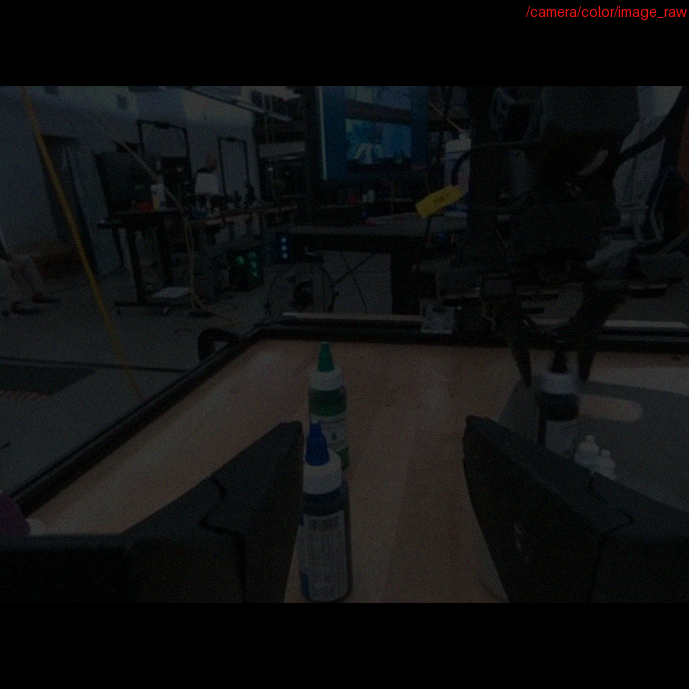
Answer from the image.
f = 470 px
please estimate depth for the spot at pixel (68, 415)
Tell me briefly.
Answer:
About 250 centimetres from the camera.
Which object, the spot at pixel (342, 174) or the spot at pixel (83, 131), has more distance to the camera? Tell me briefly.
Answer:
The spot at pixel (83, 131) lies farther out.
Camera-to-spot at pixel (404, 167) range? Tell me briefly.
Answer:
Close to 172 centimetres.
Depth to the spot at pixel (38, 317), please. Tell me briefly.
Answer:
Depth: 456 centimetres.
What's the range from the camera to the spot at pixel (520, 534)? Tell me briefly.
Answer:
Looks like 8 centimetres.
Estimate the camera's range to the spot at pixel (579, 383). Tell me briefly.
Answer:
38 centimetres, roughly.
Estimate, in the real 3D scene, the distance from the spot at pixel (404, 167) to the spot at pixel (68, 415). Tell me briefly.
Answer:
I get 216 centimetres.
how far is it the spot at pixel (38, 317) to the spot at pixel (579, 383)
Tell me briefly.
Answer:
Estimated: 531 centimetres.
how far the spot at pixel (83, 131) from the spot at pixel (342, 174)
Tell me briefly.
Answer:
Roughly 457 centimetres in a straight line.
